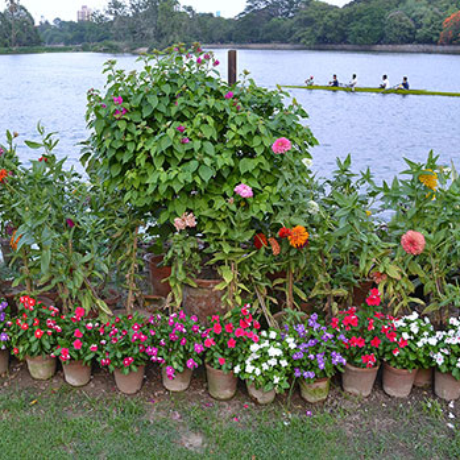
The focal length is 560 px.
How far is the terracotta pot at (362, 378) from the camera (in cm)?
262.5
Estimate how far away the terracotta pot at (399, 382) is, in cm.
263.5
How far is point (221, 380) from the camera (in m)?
2.63
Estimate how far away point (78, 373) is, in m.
2.74
